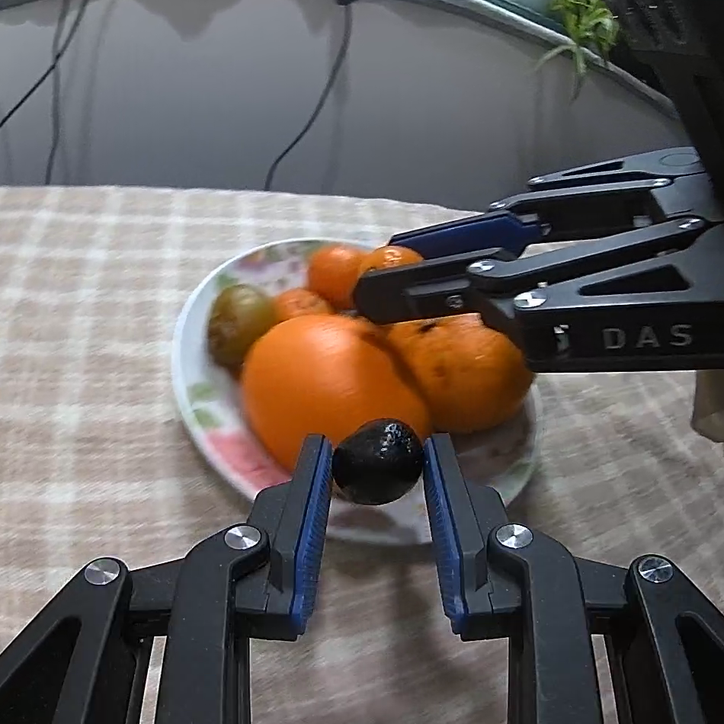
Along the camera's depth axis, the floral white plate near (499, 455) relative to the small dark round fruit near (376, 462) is farther.
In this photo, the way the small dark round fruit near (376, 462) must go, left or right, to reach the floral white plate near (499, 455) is right.
